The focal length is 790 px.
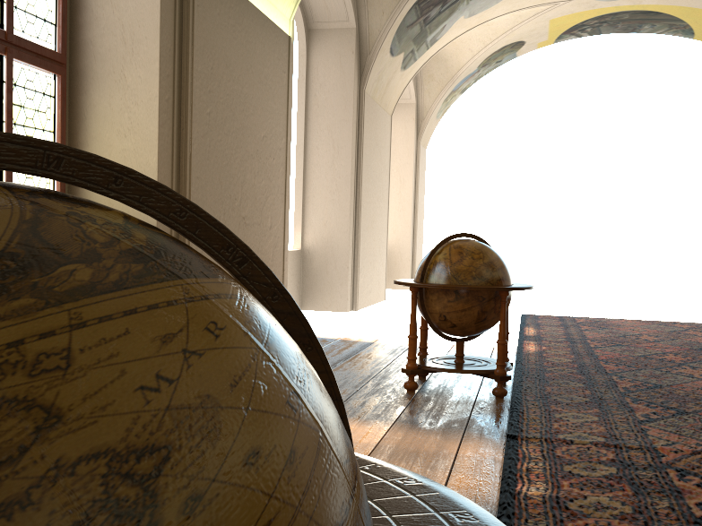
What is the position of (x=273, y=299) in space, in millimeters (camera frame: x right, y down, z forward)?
(-102, 48, 1039)

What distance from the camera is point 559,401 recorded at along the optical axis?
674cm

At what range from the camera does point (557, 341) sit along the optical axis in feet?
36.2

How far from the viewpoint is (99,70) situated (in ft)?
23.7

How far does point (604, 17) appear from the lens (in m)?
21.5

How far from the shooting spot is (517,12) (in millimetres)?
19793

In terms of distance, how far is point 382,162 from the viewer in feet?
56.7

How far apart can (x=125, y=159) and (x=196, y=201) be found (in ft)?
2.77

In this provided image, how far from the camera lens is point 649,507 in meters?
4.04

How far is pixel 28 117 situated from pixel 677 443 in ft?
18.6

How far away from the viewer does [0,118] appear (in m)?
6.34

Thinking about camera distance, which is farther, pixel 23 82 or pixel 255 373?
pixel 23 82

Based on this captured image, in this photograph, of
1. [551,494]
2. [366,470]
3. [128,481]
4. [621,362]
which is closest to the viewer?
[128,481]

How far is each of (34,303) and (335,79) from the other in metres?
14.6

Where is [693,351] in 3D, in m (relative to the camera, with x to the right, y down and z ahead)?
(4.49, 1.17, 10.47)

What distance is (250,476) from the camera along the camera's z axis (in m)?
0.64

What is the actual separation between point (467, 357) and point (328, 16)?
889cm

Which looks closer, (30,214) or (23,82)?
(30,214)

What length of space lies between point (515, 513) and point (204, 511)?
357cm

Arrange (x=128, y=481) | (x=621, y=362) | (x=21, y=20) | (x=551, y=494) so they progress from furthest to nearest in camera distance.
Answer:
(x=621, y=362)
(x=21, y=20)
(x=551, y=494)
(x=128, y=481)

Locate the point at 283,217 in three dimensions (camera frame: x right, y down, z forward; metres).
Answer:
(-0.89, -0.60, 10.50)

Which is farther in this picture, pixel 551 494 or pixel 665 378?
pixel 665 378

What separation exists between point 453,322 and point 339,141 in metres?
8.29
